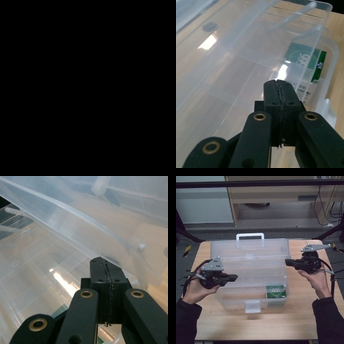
Could you figure out which of the surface at column 5, row 322 and the surface at column 80, row 296 is farther away?
Options: the surface at column 5, row 322 | the surface at column 80, row 296
Answer: the surface at column 5, row 322
The surface at column 108, row 296 and the surface at column 135, row 315: which of them is farther from the lens?
Options: the surface at column 108, row 296 | the surface at column 135, row 315
Answer: the surface at column 108, row 296
Which of the surface at column 47, row 312 and the surface at column 157, row 299 is the camera farther from?
Options: the surface at column 47, row 312 | the surface at column 157, row 299
Answer: the surface at column 157, row 299
What's the depth to the surface at column 46, row 331?
Options: 89 mm | 33 mm | 54 mm
Answer: 54 mm
Between the surface at column 5, row 322 and the surface at column 46, row 331, how far is it?
Options: 485 mm | 225 mm
Answer: 225 mm
What is the direct line distance between the surface at column 135, row 315 and the surface at column 108, row 296?
Options: 36 mm | 23 mm
Answer: 23 mm
